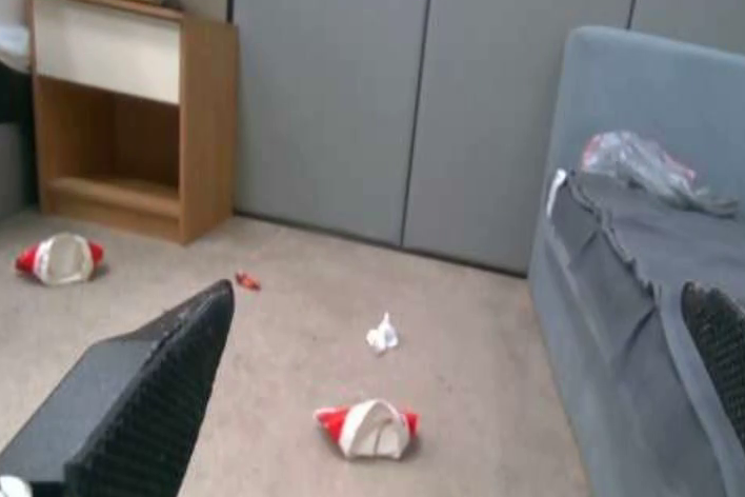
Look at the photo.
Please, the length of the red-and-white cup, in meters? 0.141 m
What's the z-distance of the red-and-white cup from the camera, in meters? 0.735 m
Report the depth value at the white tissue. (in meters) 1.039 m
